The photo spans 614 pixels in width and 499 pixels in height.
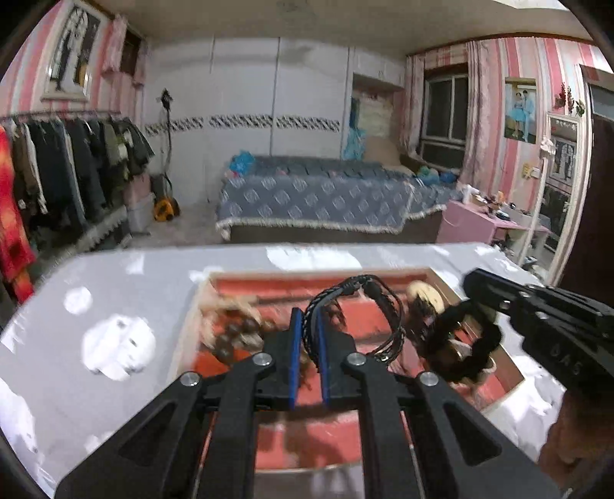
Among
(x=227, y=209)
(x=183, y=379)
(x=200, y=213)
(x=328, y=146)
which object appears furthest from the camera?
(x=328, y=146)

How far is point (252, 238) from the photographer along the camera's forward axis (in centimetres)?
138.7

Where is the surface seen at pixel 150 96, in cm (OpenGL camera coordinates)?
(-219.5, 217.0, -219.7)

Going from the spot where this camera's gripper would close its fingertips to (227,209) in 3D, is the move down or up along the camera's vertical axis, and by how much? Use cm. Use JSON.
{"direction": "up", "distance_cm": 28.3}

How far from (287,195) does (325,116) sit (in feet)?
7.509

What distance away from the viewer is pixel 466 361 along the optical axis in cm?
13.3

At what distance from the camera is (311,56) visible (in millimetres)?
2465

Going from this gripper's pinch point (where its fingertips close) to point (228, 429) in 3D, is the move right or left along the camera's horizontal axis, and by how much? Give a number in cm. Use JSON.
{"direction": "left", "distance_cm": 1.9}

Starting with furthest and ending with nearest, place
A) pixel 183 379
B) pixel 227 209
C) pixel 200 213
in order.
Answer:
1. pixel 200 213
2. pixel 227 209
3. pixel 183 379

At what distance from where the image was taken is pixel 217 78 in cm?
236.9

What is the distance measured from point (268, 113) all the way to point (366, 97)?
5.092 ft

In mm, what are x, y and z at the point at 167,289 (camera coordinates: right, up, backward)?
(-200, -53, -291)

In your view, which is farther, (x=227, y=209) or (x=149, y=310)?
(x=227, y=209)

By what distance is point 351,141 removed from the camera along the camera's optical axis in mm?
3189

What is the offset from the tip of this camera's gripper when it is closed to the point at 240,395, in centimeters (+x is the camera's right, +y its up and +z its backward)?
(-1.9, -0.7, 7.3)

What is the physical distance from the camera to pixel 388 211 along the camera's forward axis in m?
1.545

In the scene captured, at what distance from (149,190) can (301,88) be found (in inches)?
95.45

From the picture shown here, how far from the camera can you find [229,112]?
2661mm

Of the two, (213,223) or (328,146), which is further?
(328,146)

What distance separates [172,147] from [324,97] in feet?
7.362

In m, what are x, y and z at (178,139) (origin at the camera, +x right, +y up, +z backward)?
(-1.778, 1.553, -2.624)

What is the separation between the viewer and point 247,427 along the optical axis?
4.6 cm

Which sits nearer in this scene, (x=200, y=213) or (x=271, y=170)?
(x=271, y=170)

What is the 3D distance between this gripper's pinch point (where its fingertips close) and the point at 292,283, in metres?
0.182

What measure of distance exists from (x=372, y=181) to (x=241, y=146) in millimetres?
2175

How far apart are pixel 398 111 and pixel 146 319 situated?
401.4 cm

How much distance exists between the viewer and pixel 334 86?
274.3 centimetres
